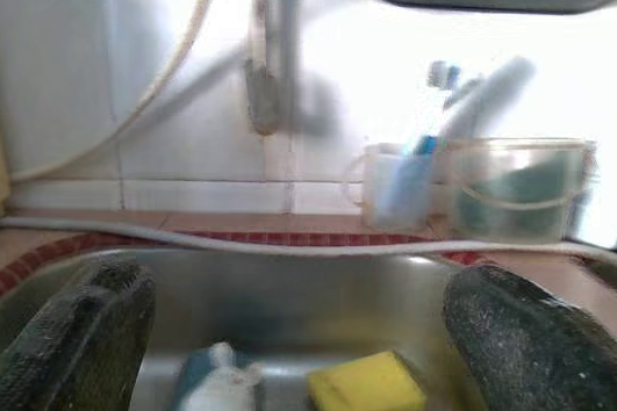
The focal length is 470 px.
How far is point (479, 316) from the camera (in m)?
0.09
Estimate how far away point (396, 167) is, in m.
0.44
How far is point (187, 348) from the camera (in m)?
0.49
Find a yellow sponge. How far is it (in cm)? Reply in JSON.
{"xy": [357, 395], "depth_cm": 43.9}
